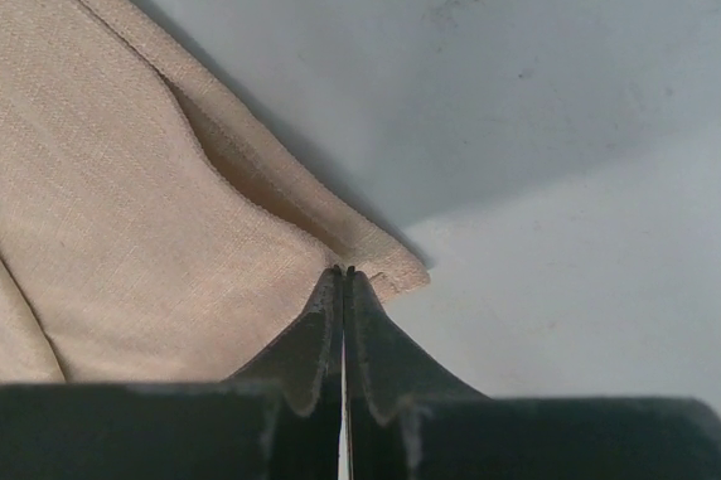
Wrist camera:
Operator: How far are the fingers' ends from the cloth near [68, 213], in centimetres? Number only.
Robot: 10.8
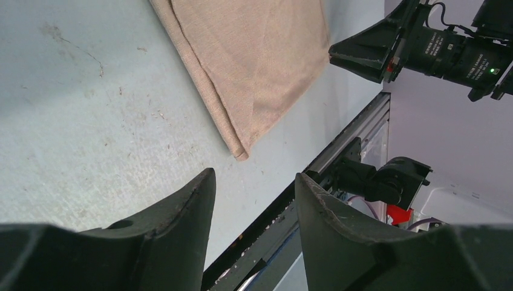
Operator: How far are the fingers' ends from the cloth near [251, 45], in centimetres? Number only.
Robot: 18.4
